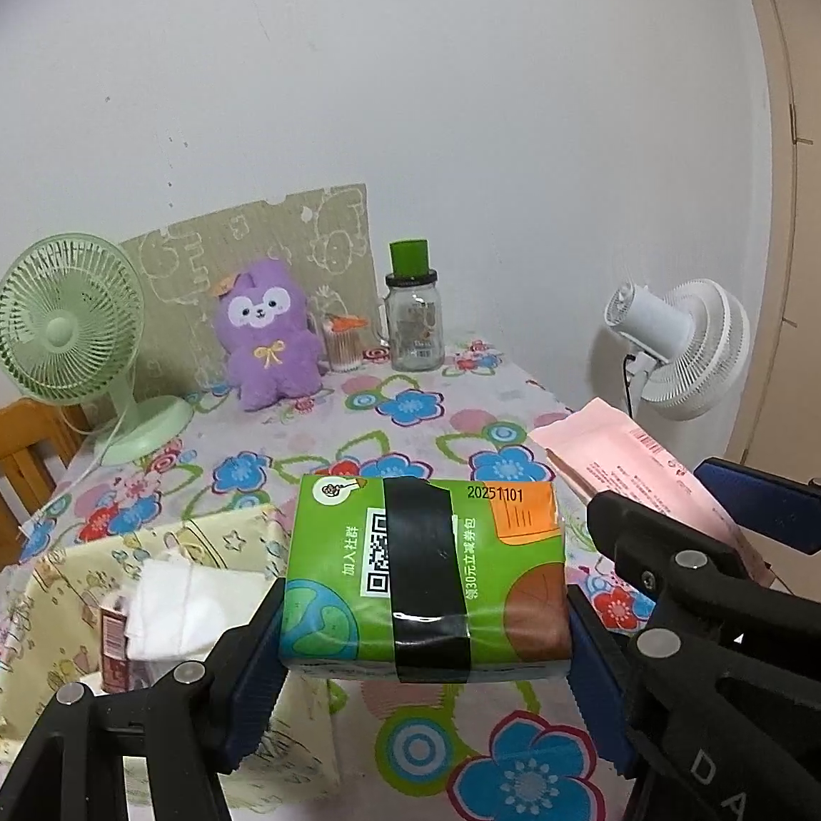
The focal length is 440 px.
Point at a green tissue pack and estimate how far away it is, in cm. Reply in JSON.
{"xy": [413, 580], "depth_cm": 10.4}
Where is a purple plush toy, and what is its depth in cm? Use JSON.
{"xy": [267, 338], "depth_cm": 55.0}
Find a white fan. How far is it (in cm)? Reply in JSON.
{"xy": [691, 335], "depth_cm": 66.3}
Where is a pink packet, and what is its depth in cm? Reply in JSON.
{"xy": [600, 451], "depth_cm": 13.5}
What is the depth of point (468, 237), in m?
0.669
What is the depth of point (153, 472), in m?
0.478
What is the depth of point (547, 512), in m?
0.118
